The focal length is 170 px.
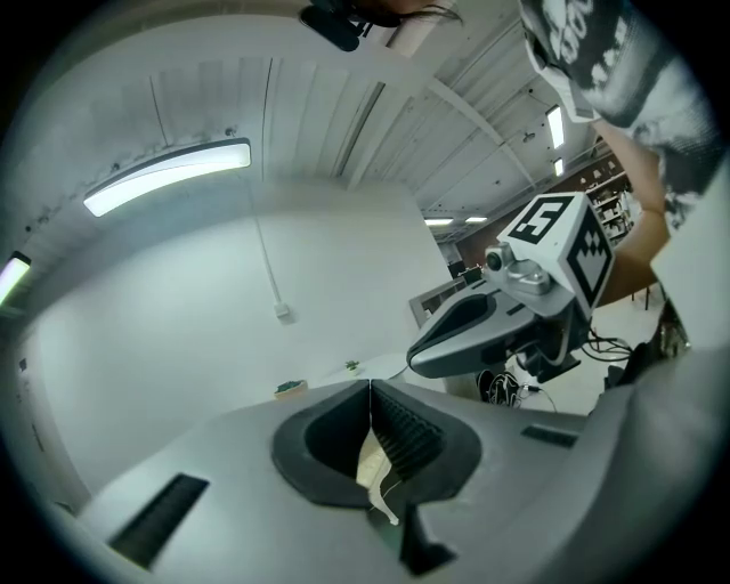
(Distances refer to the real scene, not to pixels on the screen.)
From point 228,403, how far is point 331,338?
0.914 metres

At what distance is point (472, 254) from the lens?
191.31 inches

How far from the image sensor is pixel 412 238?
2.038 metres

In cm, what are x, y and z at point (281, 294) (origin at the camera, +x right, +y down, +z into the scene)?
(-65.8, 2.1, 125.7)

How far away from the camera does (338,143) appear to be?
139.2cm

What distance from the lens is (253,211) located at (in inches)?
51.68

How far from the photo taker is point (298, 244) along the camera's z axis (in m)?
1.414

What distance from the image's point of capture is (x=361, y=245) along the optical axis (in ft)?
5.528

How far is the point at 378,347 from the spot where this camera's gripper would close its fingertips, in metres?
1.437

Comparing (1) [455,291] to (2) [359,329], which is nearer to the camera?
(2) [359,329]

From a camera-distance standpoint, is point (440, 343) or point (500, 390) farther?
point (500, 390)

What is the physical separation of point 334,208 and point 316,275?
2.586ft

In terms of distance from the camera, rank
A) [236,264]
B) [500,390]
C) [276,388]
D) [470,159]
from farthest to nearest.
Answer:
[470,159]
[500,390]
[236,264]
[276,388]

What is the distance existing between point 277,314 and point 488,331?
1305 millimetres

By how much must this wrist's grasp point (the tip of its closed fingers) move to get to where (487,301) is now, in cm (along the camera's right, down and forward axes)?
(10.0, -4.5, 2.5)

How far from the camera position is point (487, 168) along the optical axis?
7.960ft

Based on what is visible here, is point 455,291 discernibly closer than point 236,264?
No

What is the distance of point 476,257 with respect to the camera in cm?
476.9

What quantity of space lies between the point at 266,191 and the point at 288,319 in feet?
4.195

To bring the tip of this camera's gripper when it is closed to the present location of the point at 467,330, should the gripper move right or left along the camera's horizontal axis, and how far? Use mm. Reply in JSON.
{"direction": "right", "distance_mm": 70}

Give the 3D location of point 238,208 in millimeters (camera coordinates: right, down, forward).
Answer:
(-1150, -763, 1260)

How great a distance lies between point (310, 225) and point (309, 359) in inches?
46.55

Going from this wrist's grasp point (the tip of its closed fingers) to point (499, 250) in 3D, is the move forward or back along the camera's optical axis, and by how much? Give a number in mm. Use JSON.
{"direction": "forward", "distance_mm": 23}

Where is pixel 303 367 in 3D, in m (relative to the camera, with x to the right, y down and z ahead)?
(-0.463, 0.567, 1.185)

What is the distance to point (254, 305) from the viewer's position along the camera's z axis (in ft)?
3.795

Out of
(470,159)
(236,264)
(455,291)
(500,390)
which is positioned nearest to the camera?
(236,264)

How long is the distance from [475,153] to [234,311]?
3692mm
